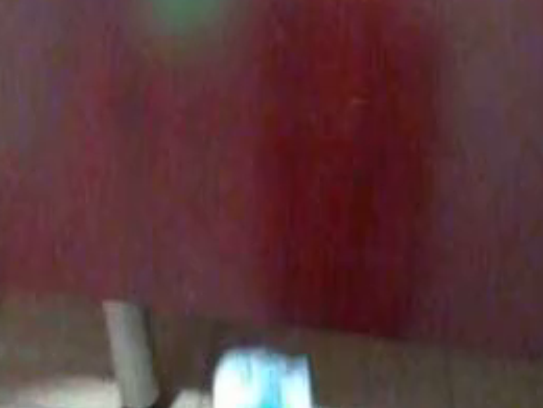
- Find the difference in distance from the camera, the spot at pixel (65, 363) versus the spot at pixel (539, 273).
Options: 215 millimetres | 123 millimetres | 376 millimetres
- 215 millimetres
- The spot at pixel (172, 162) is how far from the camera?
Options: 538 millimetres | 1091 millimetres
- 538 millimetres
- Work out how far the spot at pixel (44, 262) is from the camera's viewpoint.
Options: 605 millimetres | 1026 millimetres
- 605 millimetres
